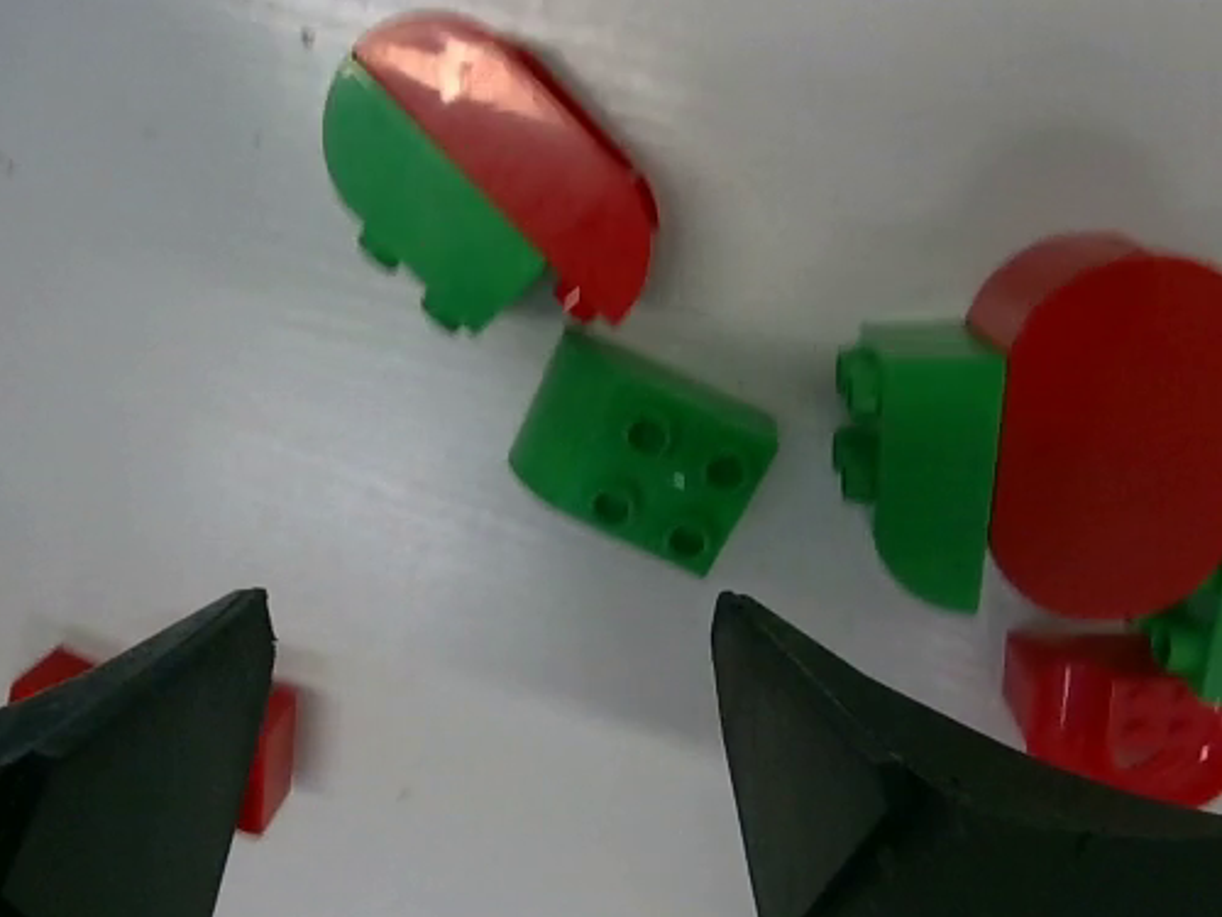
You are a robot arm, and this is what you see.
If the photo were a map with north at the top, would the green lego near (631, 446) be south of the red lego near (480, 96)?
yes
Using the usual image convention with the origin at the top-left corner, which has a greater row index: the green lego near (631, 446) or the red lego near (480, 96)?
the green lego
